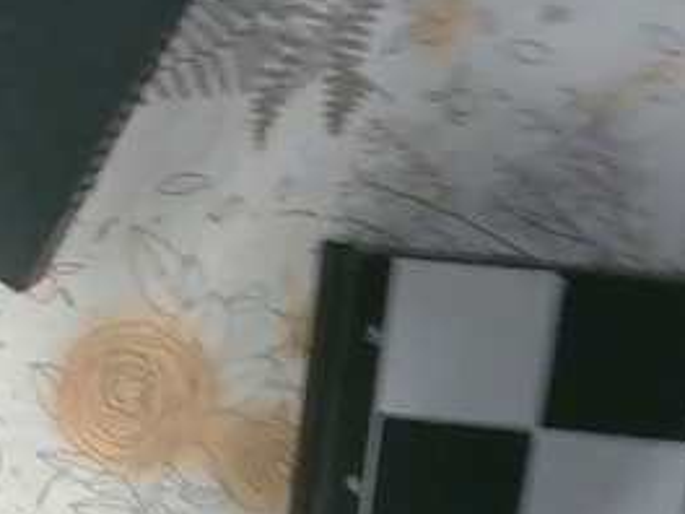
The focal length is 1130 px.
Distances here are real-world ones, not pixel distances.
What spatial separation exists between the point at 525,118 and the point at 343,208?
0.160 ft

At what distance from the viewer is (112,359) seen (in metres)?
0.296

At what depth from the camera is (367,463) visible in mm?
264

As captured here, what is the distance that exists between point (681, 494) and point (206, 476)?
0.116 meters

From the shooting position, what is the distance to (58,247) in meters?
0.287

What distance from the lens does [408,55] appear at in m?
0.296

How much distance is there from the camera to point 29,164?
0.267m

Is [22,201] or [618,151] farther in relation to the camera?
[618,151]

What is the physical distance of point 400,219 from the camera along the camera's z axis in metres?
0.298

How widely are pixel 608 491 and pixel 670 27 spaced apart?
113 millimetres

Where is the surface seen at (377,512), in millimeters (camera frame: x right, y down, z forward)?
(8, 60, 265)

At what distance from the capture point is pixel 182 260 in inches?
11.64

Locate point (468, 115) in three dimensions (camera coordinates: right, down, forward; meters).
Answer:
(0.029, -0.034, 0.298)

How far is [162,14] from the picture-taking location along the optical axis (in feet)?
0.876

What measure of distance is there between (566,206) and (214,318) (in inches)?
3.63

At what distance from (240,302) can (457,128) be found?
69 millimetres

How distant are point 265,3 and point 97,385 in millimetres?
107

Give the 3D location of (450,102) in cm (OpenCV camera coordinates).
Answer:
(2.5, -3.7, 29.7)

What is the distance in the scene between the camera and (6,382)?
11.61 inches

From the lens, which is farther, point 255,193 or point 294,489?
point 255,193
